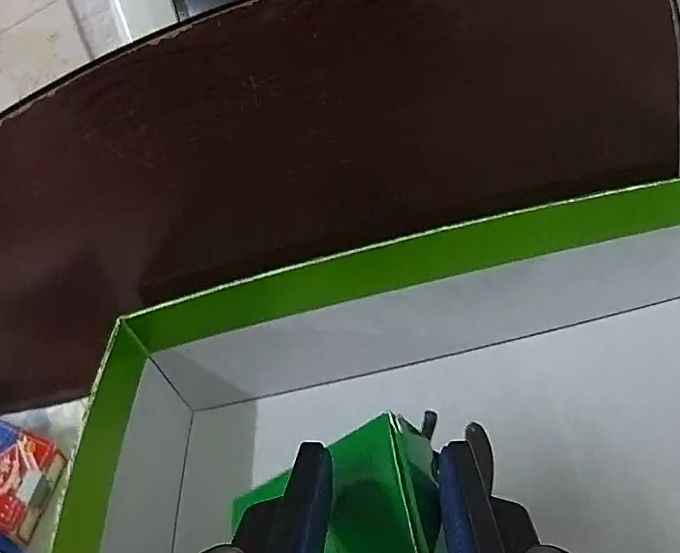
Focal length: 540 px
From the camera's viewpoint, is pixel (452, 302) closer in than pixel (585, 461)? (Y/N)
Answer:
N
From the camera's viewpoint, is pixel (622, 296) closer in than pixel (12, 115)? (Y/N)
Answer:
N
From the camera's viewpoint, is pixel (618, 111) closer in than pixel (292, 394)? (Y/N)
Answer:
Y
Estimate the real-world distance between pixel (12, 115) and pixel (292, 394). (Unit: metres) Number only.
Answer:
0.172
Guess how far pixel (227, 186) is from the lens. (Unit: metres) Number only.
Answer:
0.195
